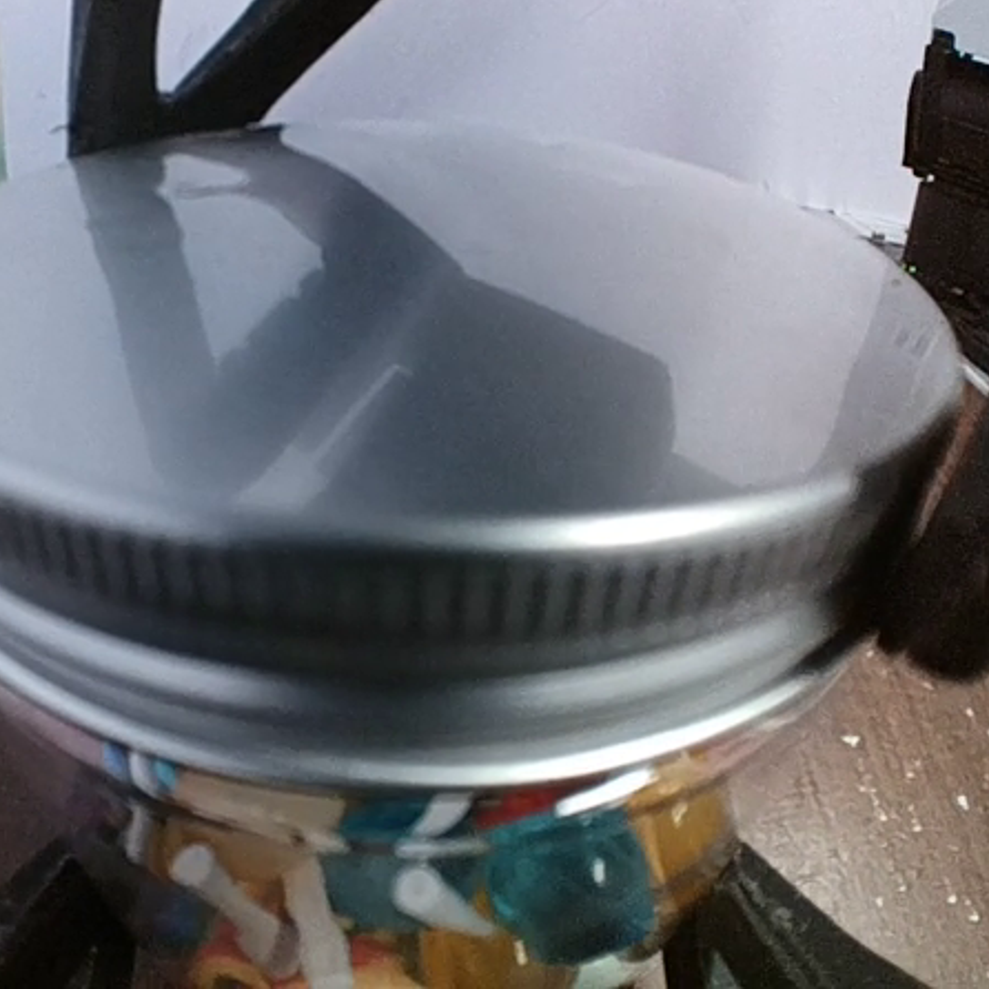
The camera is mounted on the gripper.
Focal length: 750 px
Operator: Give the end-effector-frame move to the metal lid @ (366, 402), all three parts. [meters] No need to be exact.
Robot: 0.00 meters to the left / 0.07 meters up / 0.02 meters back.
